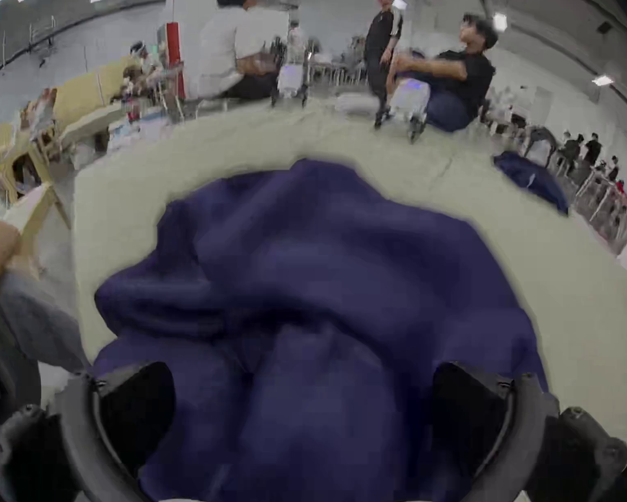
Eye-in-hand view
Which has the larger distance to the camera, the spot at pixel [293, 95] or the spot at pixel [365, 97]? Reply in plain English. That's the spot at pixel [293, 95].
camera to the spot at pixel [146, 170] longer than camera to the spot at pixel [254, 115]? no
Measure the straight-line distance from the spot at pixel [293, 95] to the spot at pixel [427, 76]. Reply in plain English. approx 74.2 centimeters
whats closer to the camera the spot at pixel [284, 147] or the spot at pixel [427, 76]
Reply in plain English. Pretty sure it's the spot at pixel [284, 147].
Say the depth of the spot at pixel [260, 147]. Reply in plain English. About 45.4 centimeters.
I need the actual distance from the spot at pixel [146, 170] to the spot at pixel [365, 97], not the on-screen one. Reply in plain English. Estimated: 71.3 centimeters.
